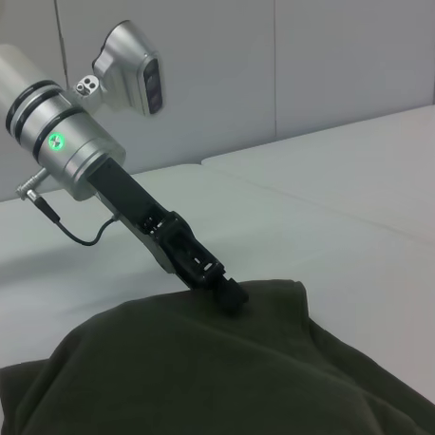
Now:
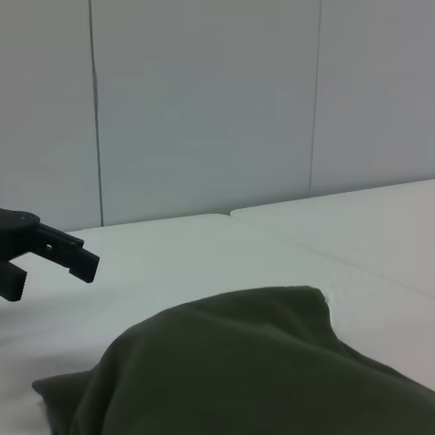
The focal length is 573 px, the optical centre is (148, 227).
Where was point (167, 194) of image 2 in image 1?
[141, 148]
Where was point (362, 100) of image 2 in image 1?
[319, 42]
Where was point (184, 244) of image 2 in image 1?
[159, 195]
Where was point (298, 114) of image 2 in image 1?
[260, 61]
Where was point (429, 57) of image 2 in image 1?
out of view
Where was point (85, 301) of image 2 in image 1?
[72, 254]
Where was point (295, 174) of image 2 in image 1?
[261, 119]
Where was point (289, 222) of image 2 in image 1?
[255, 166]
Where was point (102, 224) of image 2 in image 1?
hidden
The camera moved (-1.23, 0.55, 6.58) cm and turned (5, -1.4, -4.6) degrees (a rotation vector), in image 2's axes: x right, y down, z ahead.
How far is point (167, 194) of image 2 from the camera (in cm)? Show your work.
Match in image 1: (141, 148)
Lens distortion: small
With the camera's turn undone = (141, 148) rotated by (-5, 1.4, 4.6) degrees = (159, 199)
Parallax in x = 159 - 167 = -8 px, too small to triangulate
Estimated depth ~ 93.3 cm
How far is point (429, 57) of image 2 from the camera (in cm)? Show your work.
Match in image 1: out of view, so can't triangulate
Estimated depth ~ 106.3 cm
